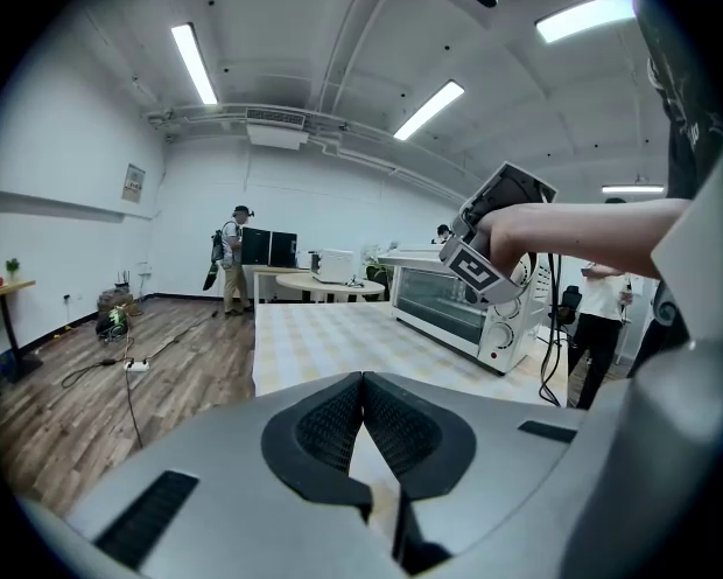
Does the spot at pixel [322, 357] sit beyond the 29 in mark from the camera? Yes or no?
no

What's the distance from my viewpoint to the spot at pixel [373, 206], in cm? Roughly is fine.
roughly 372 cm

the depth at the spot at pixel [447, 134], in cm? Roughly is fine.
roughly 290 cm

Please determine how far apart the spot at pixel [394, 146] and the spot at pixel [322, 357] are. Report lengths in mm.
roughly 4375 mm

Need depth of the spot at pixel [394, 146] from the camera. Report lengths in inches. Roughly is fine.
roughly 125 in

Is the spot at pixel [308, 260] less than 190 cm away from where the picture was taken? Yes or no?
no

